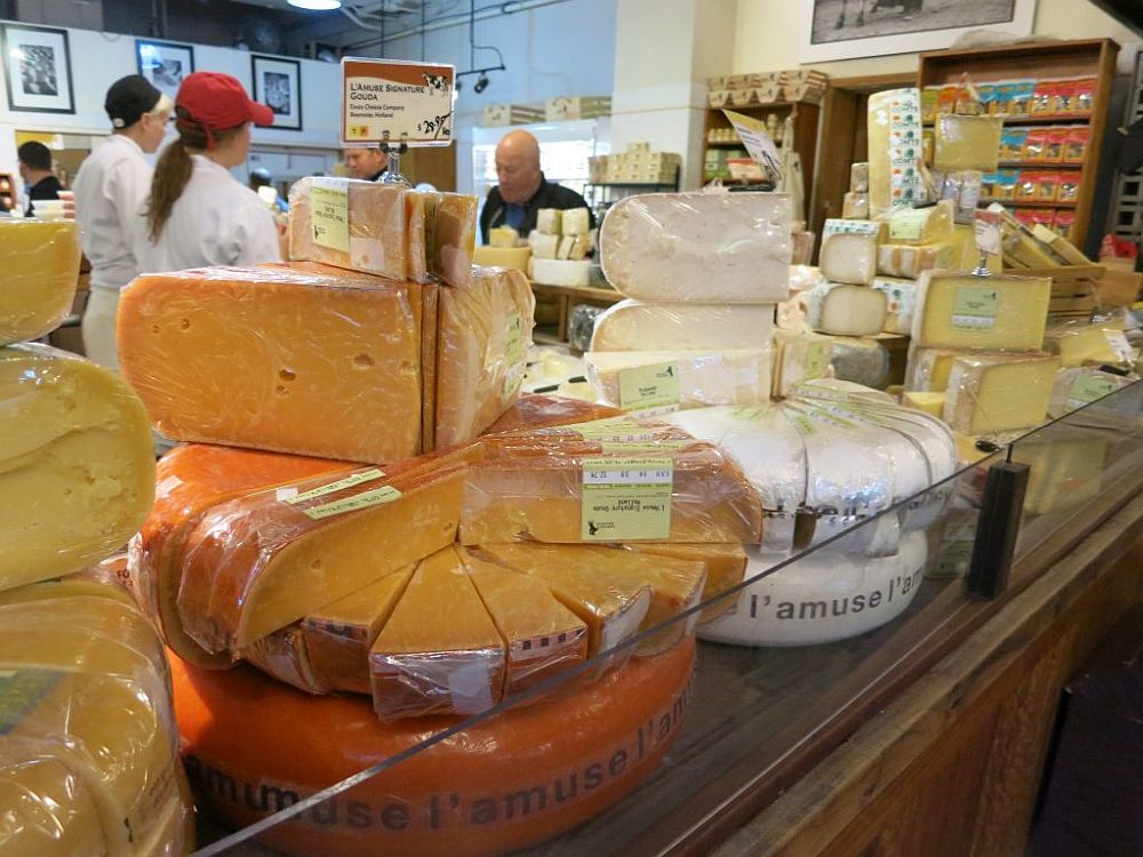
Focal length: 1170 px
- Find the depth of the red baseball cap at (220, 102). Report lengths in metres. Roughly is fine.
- roughly 2.79 metres
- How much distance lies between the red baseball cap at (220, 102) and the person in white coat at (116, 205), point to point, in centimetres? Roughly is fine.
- roughly 50 centimetres
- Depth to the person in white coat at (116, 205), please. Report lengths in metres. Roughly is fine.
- roughly 3.09 metres
